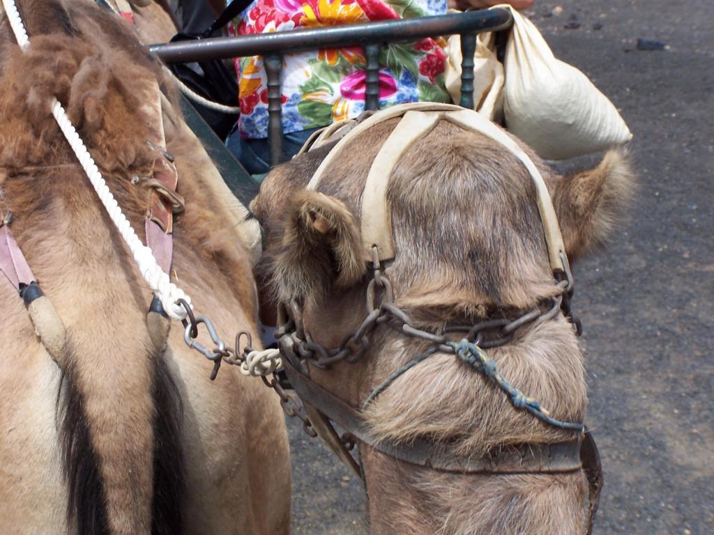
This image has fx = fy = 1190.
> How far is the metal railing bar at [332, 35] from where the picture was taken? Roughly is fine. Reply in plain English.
Along the camera's viewing axis, the metal railing bar at [332, 35] is 2.35 meters out.
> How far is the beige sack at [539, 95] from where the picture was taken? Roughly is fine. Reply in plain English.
Along the camera's viewing axis, the beige sack at [539, 95] is 2.43 meters out.
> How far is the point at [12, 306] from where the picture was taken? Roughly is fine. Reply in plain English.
Along the camera's viewing axis, the point at [12, 306] is 1.72 meters out.
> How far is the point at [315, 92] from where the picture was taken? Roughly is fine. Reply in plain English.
Along the camera's viewing axis, the point at [315, 92] is 2.47 meters out.
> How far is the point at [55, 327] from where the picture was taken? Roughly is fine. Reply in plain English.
Along the camera's viewing axis, the point at [55, 327] is 1.65 meters out.
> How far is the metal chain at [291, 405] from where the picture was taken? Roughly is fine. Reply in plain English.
Along the camera's viewing axis, the metal chain at [291, 405] is 1.86 meters out.
